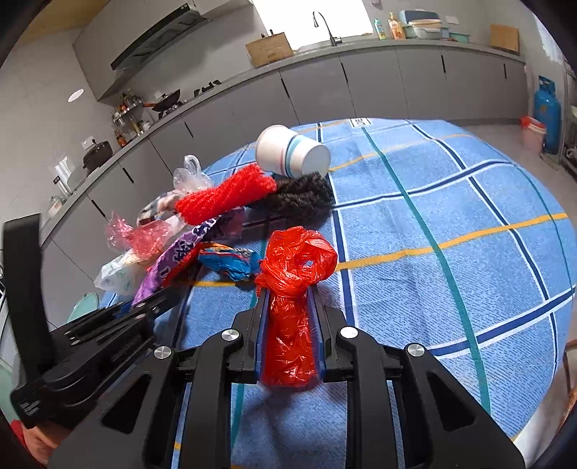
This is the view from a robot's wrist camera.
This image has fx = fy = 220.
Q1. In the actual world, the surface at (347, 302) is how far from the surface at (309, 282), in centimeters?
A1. ~5.1 cm.

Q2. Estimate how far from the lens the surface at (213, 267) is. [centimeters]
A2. ~19.8 cm.

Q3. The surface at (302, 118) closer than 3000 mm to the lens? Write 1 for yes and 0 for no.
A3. 1

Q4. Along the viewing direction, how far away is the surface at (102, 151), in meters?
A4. ~1.244 m.

